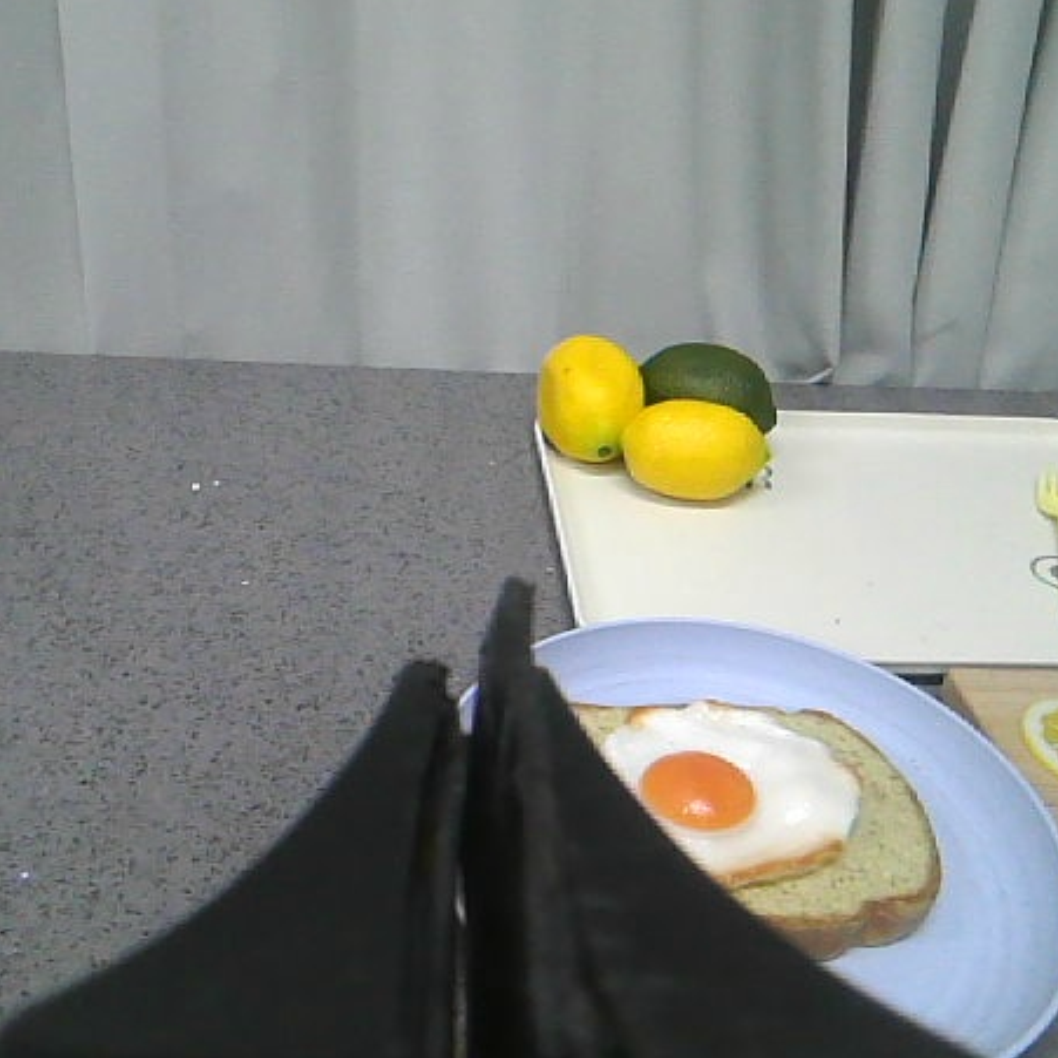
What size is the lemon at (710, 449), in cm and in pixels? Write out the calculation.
Real size ≈ 8.1 cm
Edges: (625, 449), (768, 449)
Apparent size = 768 - 625 = 143 px
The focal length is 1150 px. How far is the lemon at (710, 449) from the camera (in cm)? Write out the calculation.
Depth = focal length · real size / apparent size = 1150 · 8.1 / 143 = 65.1 cm
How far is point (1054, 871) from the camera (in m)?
0.399
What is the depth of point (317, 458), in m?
0.687
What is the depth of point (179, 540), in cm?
59.8
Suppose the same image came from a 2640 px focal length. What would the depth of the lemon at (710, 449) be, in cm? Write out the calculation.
Depth = focal length · real size / apparent size = 2640 · 8.1 / 143 = 149.5 cm
